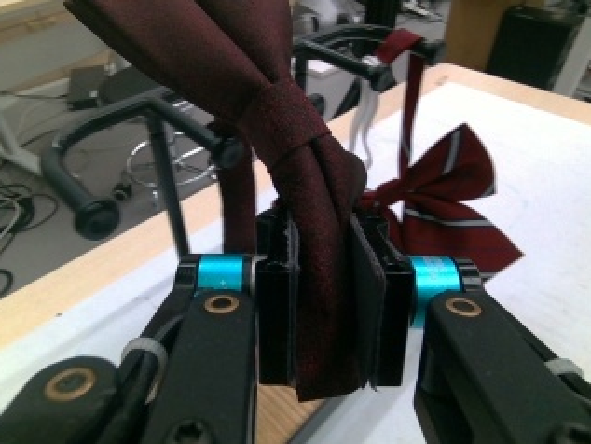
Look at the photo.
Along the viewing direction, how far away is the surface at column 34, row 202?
The distance from the camera to the surface at column 34, row 202 is 145.3 cm.

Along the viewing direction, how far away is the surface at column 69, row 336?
The distance from the camera to the surface at column 69, row 336 is 29.5 cm.

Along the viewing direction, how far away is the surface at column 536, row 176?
The distance from the camera to the surface at column 536, row 176 is 44.3 cm.

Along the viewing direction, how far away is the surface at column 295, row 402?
The distance from the camera to the surface at column 295, row 402 is 24.6 cm.

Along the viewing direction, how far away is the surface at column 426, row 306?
The distance from the camera to the surface at column 426, row 306 is 7.8 cm.

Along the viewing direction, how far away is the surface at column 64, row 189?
The distance from the camera to the surface at column 64, row 189 is 12.1 cm.

